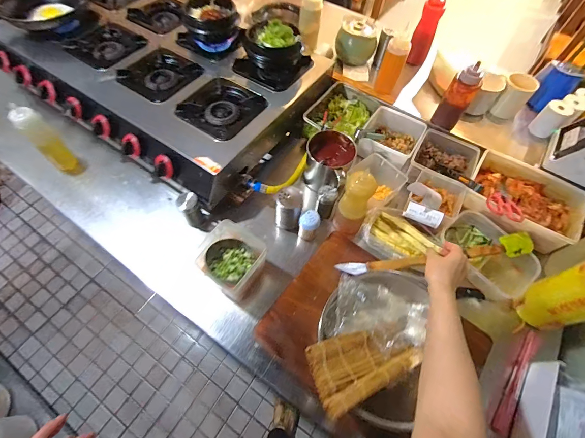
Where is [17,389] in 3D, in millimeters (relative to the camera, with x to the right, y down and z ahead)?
(-1023, 631, 1141)

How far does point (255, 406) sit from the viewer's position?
3.968 ft

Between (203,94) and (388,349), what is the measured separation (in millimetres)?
733

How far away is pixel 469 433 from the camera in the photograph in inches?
12.32

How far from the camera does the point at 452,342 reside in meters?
0.396

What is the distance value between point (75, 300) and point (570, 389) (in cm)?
173.8

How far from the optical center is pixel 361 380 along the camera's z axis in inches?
19.84

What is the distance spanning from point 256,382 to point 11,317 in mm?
1140

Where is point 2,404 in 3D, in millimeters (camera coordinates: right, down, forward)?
(-1006, 643, 1068)

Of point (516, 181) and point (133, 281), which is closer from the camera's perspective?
point (516, 181)

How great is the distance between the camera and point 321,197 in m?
0.731

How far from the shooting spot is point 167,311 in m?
1.402

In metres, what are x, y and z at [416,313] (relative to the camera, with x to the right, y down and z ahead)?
(0.234, 0.180, 0.584)

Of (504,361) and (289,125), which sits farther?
(289,125)

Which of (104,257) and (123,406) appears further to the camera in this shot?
(104,257)

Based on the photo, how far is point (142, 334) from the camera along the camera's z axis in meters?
1.351

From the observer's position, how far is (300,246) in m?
0.793

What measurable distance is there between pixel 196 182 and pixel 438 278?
0.527 m

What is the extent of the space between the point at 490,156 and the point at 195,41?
0.898 meters

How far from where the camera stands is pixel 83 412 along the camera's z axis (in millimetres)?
1186

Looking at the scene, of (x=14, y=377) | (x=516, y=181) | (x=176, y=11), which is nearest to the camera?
(x=516, y=181)

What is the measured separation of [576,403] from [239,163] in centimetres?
78.3

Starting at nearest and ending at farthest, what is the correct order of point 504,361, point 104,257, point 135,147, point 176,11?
point 504,361 < point 135,147 < point 176,11 < point 104,257
